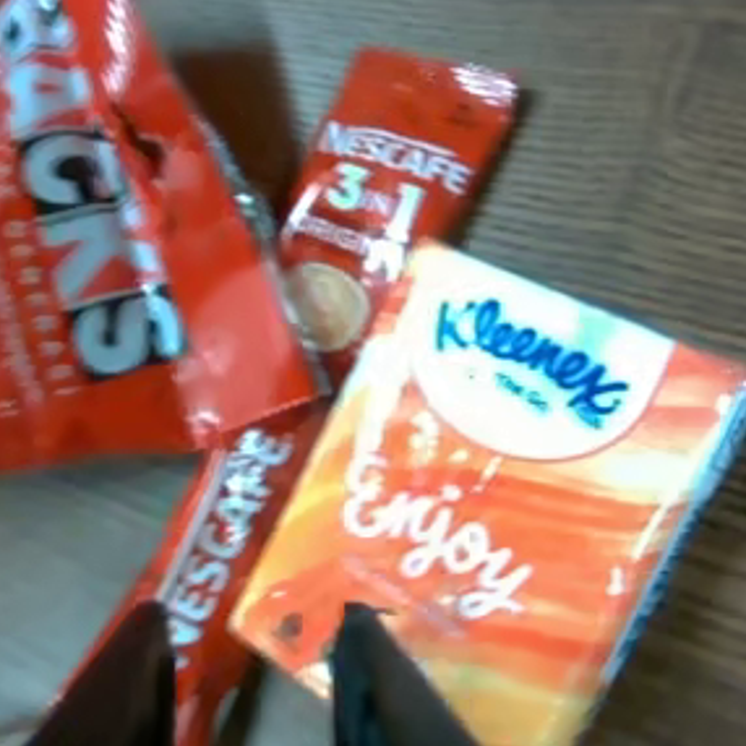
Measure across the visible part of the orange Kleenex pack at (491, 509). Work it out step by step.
Real size ~ 5.4 cm
Endpoints: (326, 428), (661, 593)
Apparent size = sqrt((661 - 326)**2 + (593 - 428)**2) = 373 px
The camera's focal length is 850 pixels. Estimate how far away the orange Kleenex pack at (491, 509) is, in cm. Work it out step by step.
Depth = focal length * real size / apparent size = 850 * 5.4 / 373 = 12.3 cm
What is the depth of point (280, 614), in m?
0.138
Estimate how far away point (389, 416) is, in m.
0.135
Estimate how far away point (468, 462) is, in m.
0.127
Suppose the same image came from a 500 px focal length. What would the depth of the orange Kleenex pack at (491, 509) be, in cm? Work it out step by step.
Depth = focal length * real size / apparent size = 500 * 5.4 / 373 = 7.2 cm
